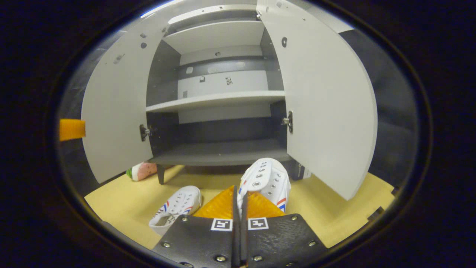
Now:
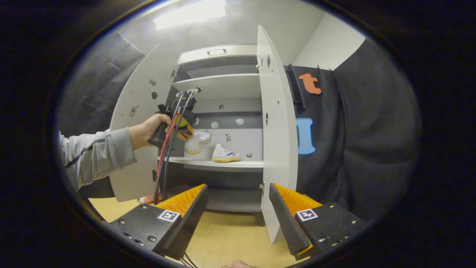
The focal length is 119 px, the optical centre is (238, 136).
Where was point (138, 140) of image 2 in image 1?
moved
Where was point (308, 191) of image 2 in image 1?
hidden
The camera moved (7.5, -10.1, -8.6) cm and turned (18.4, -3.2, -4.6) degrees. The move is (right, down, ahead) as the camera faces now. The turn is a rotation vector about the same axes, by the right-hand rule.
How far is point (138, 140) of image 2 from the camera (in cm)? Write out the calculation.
In image 1: it moved, so can't triangulate
Depth ≈ 22.7 cm
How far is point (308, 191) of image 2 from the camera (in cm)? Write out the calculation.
In image 1: hidden, so can't triangulate
Depth ≈ 77.4 cm
